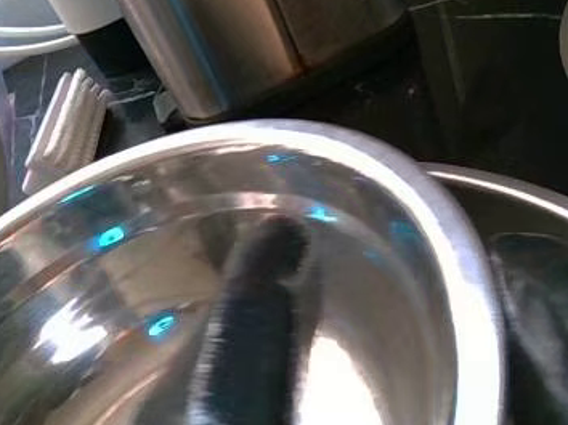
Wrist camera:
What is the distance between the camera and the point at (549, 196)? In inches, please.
Depth: 4.8 in.
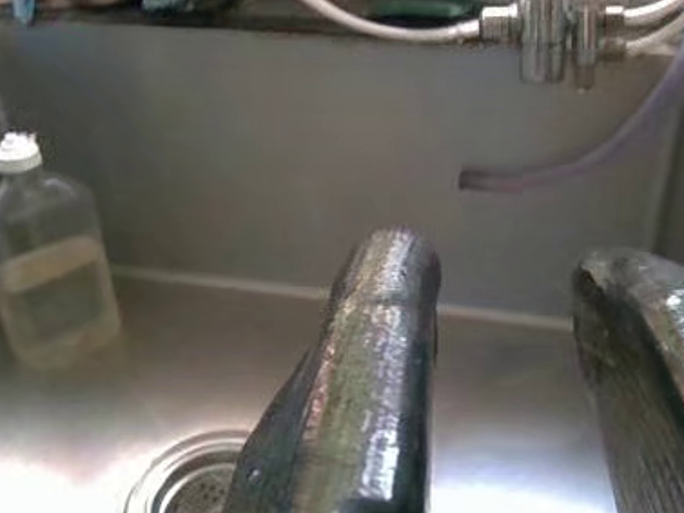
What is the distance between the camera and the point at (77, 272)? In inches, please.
Depth: 20.8 in.
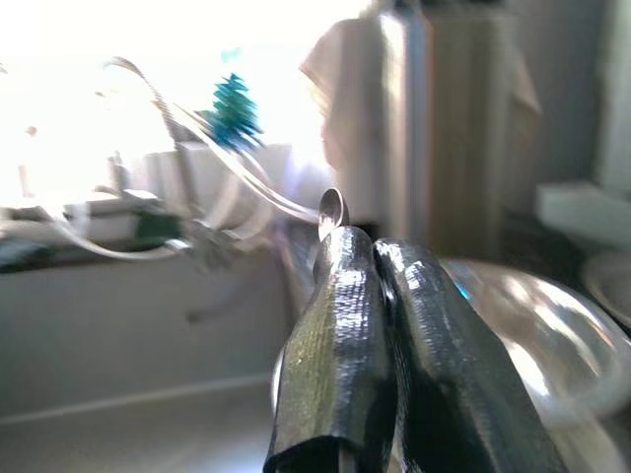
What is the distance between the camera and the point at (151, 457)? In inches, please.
Depth: 18.6 in.
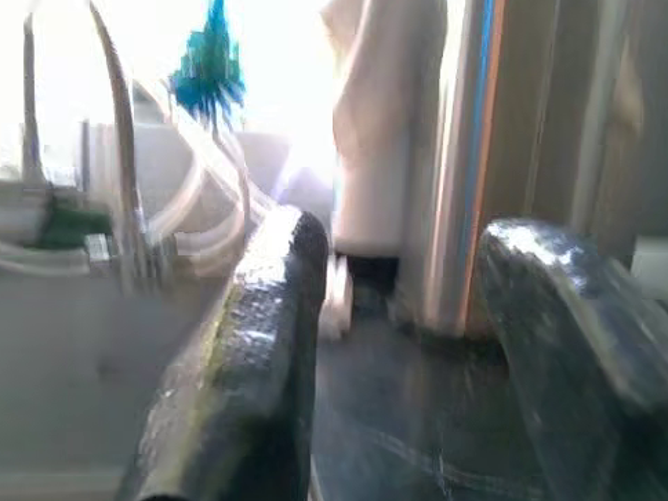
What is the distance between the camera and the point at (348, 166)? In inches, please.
Depth: 17.2 in.
